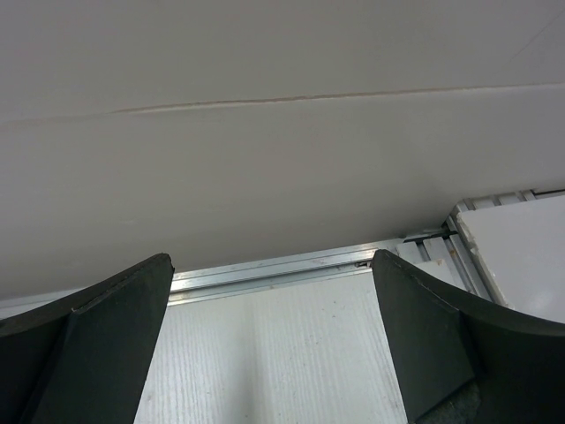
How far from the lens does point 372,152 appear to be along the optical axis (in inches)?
10.40

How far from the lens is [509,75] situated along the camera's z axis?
224 millimetres

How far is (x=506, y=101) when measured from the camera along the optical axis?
0.244 metres

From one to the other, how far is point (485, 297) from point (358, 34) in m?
0.248

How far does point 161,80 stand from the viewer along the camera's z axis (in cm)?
17.8

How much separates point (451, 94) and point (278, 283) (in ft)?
0.644

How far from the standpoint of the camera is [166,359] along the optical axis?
26.3 centimetres

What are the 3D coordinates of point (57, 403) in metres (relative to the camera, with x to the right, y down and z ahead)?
(-0.049, 0.041, 0.075)

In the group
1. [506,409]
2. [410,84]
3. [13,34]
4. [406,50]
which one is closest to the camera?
[506,409]

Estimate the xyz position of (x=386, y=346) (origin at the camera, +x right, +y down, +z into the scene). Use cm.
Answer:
(8.0, 10.4, 27.2)

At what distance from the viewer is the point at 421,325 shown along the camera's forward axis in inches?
3.80

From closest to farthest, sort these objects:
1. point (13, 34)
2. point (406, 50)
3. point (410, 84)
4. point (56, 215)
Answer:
point (13, 34), point (406, 50), point (410, 84), point (56, 215)

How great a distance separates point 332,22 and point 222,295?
218 millimetres

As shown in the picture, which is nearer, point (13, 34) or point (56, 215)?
point (13, 34)

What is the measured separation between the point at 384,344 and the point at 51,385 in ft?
0.810

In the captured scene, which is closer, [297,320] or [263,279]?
[297,320]

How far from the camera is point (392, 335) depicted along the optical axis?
0.124 meters

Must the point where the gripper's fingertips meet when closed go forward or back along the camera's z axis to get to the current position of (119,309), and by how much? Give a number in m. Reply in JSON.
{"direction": "back", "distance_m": 0.047}

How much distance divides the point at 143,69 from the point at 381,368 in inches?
10.02

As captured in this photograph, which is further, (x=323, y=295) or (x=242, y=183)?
(x=323, y=295)

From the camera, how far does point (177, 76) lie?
178mm

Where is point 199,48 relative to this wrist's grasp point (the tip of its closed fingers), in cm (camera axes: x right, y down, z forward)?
(-3.5, -9.9, 1.8)

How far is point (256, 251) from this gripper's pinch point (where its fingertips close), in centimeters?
19.7

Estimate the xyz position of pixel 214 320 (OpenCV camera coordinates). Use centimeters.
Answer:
(-5.6, 8.4, 27.8)

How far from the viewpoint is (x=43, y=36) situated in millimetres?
148

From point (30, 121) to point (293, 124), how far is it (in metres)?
0.146

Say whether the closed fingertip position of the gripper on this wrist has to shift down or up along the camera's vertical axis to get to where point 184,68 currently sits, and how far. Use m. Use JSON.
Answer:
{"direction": "up", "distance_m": 0.093}
